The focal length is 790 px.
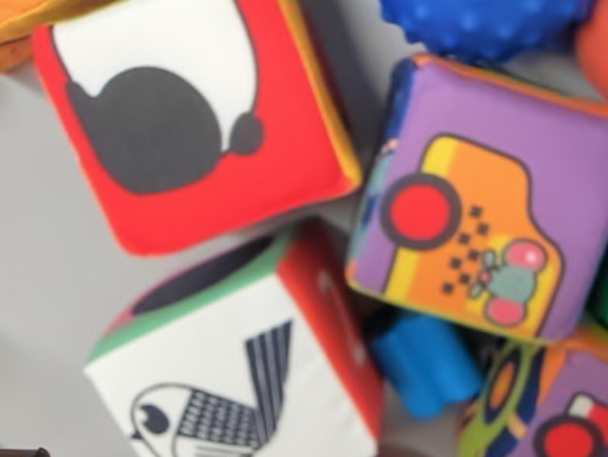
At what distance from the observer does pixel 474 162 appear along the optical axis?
0.796 feet

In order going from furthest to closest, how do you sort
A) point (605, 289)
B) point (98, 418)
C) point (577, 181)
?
point (98, 418) > point (605, 289) > point (577, 181)

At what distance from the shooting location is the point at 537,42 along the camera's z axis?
0.847 ft

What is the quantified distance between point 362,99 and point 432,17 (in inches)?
2.88

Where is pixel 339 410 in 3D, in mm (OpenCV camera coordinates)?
(12, 64, 273)

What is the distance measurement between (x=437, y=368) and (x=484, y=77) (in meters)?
0.124

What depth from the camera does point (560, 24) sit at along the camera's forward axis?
0.828 ft

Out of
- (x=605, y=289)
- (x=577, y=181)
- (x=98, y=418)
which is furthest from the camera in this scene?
(x=98, y=418)

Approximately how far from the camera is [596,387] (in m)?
0.260

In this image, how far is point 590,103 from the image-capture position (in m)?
0.256

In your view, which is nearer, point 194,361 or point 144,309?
point 194,361

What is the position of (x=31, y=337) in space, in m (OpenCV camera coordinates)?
(-0.121, 0.049, 0.365)

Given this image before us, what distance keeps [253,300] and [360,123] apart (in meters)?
0.096

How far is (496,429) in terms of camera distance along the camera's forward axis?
28.7 cm

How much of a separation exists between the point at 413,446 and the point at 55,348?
0.167 metres

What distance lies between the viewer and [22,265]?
35.7 cm

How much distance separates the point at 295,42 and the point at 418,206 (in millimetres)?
63

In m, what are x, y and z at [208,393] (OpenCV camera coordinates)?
(-0.033, 0.057, 0.276)

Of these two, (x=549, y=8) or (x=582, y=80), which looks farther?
(x=582, y=80)

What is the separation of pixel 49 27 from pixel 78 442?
205 millimetres

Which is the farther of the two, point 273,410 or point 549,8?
point 273,410

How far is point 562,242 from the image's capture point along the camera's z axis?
0.804 ft

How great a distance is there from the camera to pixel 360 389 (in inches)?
11.04
